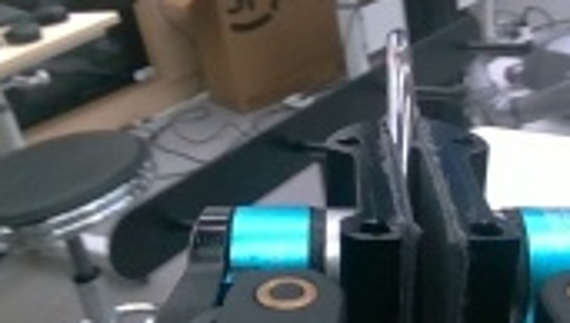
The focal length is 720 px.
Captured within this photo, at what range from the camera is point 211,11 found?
2524 mm

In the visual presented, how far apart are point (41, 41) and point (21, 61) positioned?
0.068 metres

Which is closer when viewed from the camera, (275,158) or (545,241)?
(545,241)

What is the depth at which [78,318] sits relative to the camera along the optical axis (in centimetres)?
169.1

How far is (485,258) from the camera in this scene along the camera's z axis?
0.079 meters

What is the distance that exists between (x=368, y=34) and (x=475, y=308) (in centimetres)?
219.1

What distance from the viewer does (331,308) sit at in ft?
0.235

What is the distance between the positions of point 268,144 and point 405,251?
0.200 m

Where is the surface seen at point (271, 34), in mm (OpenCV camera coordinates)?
(-42, -453, 2604)

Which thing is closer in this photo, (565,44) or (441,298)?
(441,298)

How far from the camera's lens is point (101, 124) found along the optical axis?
8.745ft

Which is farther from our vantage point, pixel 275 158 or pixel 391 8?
pixel 391 8

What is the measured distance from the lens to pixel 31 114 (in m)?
2.545

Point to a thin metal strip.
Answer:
(398,111)

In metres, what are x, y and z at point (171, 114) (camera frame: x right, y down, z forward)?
(-0.420, -0.175, 2.765)

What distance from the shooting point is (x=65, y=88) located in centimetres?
262.8

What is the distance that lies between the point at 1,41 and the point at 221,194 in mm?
1375

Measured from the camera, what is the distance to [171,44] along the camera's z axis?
9.078ft
